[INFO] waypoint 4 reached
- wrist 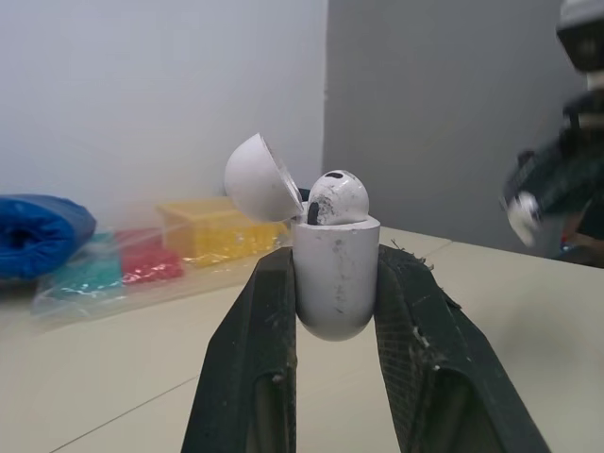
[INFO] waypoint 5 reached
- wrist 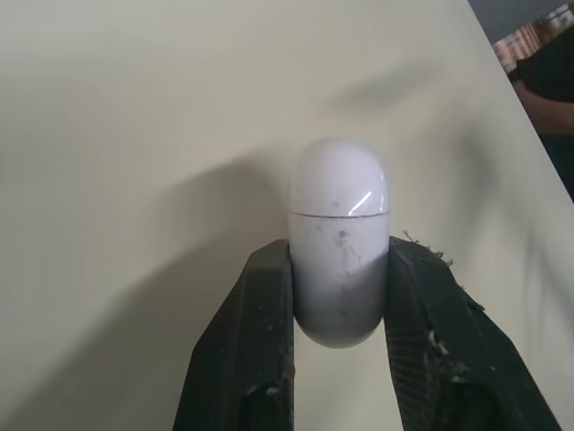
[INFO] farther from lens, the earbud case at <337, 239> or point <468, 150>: point <468, 150>
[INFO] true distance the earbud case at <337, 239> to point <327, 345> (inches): 1
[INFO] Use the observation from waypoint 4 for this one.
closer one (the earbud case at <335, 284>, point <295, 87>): earbud case at <335, 284>
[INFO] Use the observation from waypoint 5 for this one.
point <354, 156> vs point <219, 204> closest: point <354, 156>
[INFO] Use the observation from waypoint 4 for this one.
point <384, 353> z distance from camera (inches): 3
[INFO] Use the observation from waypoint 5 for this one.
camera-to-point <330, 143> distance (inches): 3
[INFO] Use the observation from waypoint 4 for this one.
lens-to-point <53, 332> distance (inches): 14
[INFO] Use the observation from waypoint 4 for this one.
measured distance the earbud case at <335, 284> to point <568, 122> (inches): 8
